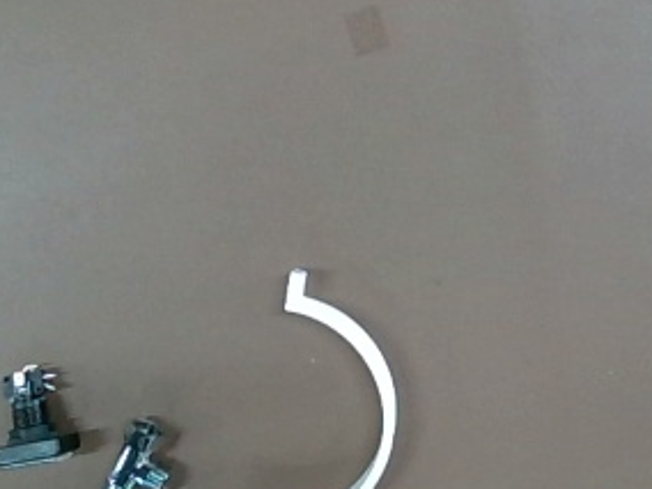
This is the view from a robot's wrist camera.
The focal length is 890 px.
please estimate depth for the spot at pixel <506, 51> 22.7 in
How much distance separates the camera from the spot at pixel <205, 97>? 23.8 in
So how far is the spot at pixel <143, 44> from the spot at pixel <242, 327>? 8.0 in
From where this photo was taken, how far away is the spot at pixel <242, 327>? 24.3 in
depth from camera for the spot at pixel <347, 451> 24.2 in
distance camera the spot at pixel <166, 79> 23.9 in
How far would I have to move to get from the spot at pixel <506, 51> to the spot at pixel <347, 451> in a straight line? 11.4 in
